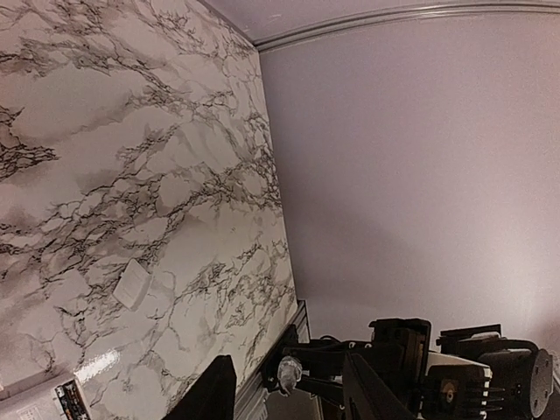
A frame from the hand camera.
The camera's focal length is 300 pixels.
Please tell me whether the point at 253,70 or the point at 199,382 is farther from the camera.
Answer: The point at 253,70.
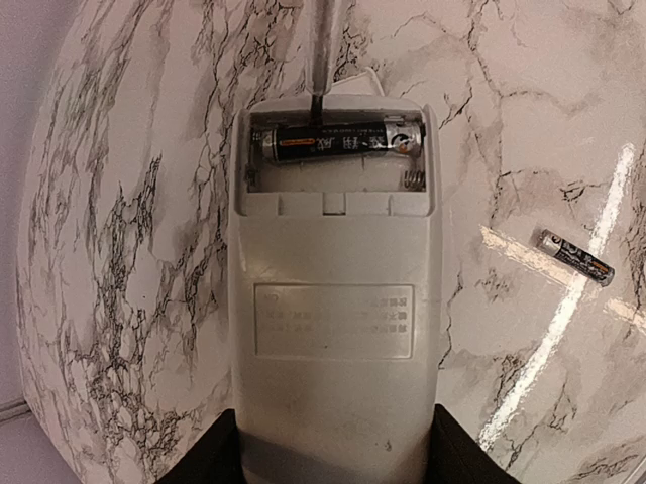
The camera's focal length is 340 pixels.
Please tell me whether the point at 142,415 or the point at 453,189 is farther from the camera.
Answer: The point at 142,415.
